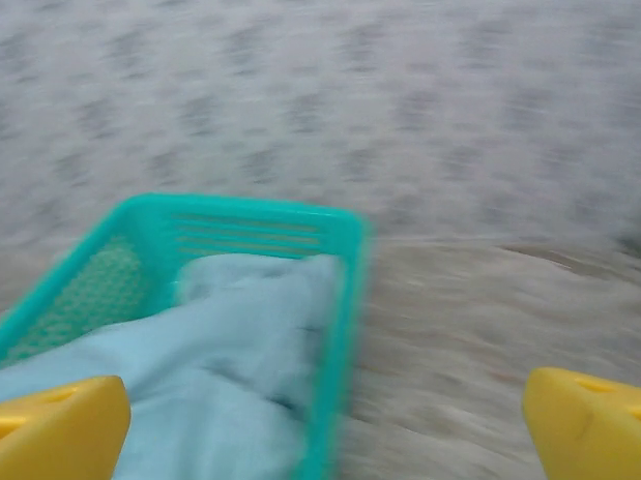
Weighing the point at column 547, row 11 against the point at column 612, row 181 for camera distance, the nearer is the point at column 547, row 11.
The point at column 566, row 355 lies at roughly 379 mm from the camera.
Between the point at column 202, row 116 and the point at column 465, row 418, the more distant from the lens is the point at column 202, row 116.
The point at column 325, row 200 lies at roughly 503 mm from the camera.
By my estimate, the point at column 633, row 242 is 513 mm from the camera.
